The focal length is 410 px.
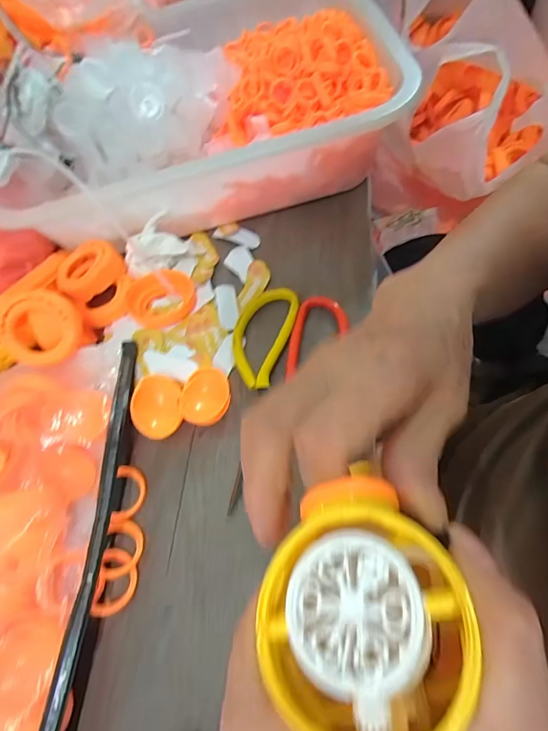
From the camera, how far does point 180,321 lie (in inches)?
13.66

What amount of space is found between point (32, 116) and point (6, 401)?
256mm

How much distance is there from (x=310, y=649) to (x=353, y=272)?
301 millimetres

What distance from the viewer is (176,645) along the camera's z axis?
9.58 inches

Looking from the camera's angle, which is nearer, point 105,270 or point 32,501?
point 32,501

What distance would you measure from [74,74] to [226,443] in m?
0.352

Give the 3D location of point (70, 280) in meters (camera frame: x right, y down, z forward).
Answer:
(-0.178, -0.075, 0.359)

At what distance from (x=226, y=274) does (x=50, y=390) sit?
17.4 cm

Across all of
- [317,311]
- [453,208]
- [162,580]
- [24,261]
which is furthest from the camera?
[453,208]

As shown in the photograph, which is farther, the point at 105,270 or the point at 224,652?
the point at 105,270

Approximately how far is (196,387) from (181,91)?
28.3 cm

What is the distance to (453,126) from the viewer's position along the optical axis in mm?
515

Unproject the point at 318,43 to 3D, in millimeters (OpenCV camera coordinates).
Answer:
(41, -293, 370)

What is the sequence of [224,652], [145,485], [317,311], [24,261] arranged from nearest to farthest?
[224,652] → [145,485] → [317,311] → [24,261]

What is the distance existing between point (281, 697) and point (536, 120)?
62.8cm

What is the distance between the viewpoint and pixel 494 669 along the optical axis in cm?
10.4

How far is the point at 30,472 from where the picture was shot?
10.82 inches

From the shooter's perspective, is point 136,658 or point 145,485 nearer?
point 136,658

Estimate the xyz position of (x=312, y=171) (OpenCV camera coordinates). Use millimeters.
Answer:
(34, -168, 352)

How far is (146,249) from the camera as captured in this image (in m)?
0.367

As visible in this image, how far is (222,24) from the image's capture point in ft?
1.476

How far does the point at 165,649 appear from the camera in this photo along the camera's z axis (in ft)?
0.798

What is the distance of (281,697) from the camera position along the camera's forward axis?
101 mm
